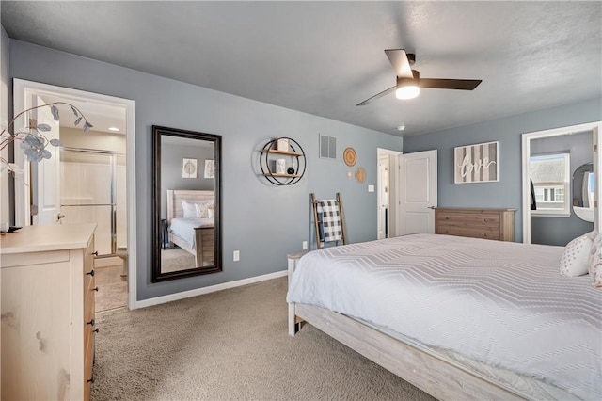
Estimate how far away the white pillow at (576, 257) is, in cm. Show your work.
Opposite edges: (584, 234), (577, 276)
Real size ≈ 22.8 cm
Apparent size = √((584 − 577)² + (276 − 234)²) = 43 px
Focal length ≈ 270 px
Distance from the camera = focal length × real size ÷ apparent size = 270 × 22.8 ÷ 43 = 143.2 cm
